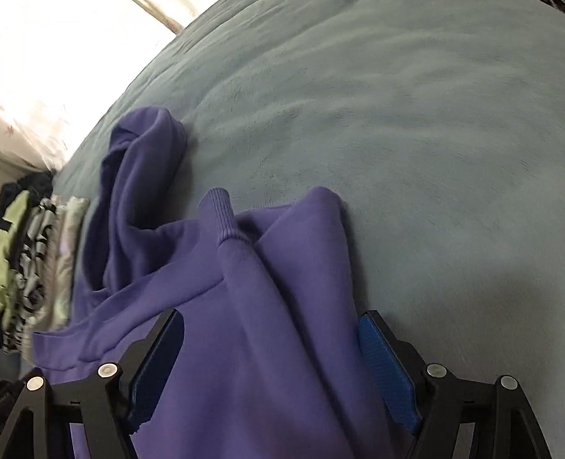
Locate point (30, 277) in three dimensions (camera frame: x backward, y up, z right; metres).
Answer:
(-0.352, -0.083, -0.469)

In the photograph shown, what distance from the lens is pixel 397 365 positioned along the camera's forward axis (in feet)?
0.243

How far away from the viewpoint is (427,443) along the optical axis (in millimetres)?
44

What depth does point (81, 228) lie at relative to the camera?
1.652 feet

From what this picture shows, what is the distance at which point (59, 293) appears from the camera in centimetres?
39.2

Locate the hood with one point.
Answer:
(136, 169)

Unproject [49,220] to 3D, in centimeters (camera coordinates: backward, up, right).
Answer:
(-44.6, 2.7, -50.1)

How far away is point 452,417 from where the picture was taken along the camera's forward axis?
50 mm

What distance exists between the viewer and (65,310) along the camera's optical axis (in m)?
0.391

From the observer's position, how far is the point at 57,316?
0.386m

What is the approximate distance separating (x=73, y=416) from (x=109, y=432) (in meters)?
0.020

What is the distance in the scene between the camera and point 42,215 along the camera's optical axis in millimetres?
445

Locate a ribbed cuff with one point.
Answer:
(219, 216)
